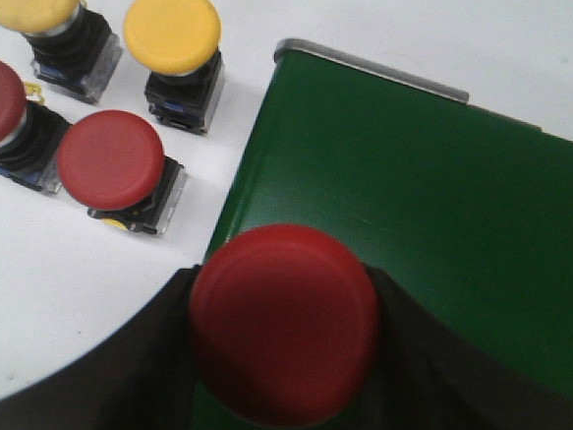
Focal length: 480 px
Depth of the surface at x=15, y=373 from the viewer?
23.1 cm

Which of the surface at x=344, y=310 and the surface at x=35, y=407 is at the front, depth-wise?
the surface at x=35, y=407

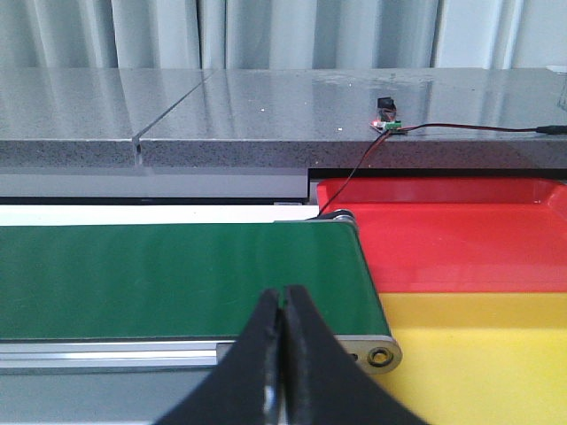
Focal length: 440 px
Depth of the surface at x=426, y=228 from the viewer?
53.3 cm

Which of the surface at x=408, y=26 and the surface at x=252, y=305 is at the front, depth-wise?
the surface at x=252, y=305

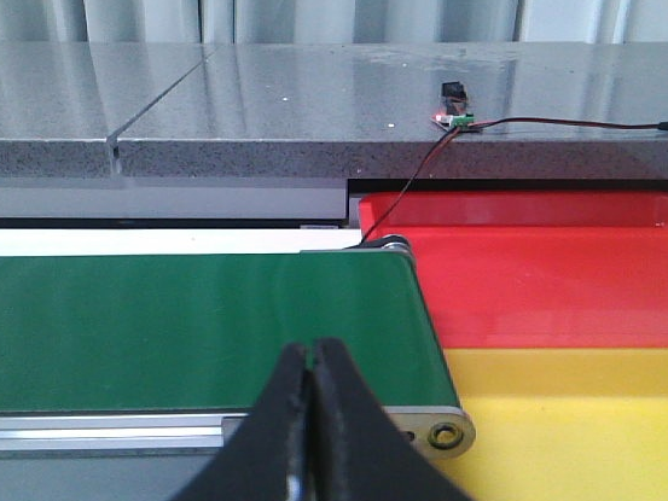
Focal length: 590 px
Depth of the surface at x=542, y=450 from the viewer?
34.2 cm

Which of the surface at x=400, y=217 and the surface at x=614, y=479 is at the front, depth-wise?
the surface at x=614, y=479

